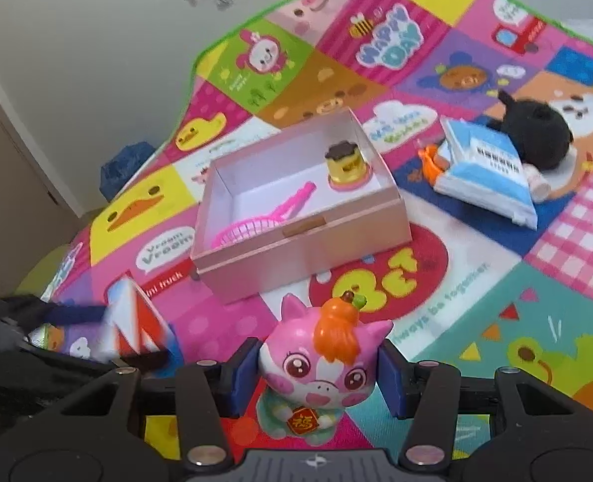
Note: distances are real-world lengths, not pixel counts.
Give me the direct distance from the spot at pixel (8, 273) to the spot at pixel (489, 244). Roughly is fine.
Looks like 2.38m.

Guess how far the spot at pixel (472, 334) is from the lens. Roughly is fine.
0.24m.

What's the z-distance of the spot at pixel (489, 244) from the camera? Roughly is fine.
About 0.30m from the camera.

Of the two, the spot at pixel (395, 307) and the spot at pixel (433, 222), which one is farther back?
The spot at pixel (433, 222) is the farther one.

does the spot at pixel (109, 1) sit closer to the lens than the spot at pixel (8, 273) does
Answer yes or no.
yes

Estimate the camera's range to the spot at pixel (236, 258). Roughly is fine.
That's 0.33m.

